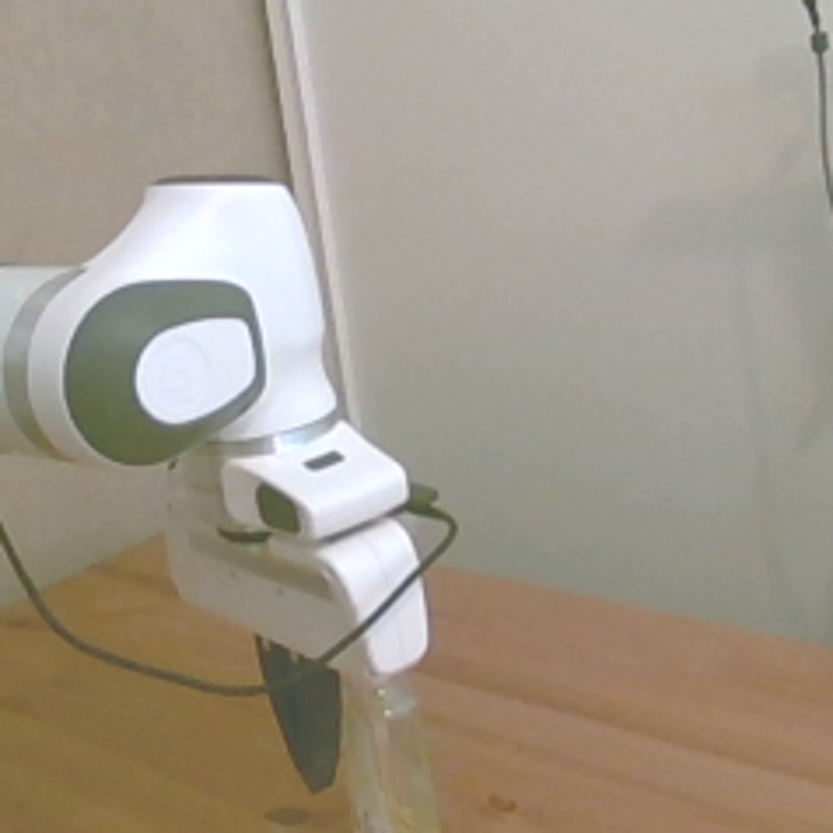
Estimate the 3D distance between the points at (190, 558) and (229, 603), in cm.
4.1
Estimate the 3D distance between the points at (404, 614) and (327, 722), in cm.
12.0
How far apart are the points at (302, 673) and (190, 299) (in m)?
0.233
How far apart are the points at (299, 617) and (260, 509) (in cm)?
7.0
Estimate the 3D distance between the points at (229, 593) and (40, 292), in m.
0.221
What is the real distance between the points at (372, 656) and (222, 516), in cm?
10.8
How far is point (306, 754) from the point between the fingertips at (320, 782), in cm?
2.8
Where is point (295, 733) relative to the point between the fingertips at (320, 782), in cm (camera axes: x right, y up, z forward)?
-1.3, 3.2, -1.4
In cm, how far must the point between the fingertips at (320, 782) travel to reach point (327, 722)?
4.4
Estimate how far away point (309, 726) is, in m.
0.761
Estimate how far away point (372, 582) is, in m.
0.676
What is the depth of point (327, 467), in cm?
69.5
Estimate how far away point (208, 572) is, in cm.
79.1
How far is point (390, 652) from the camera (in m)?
0.681
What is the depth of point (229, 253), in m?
0.672
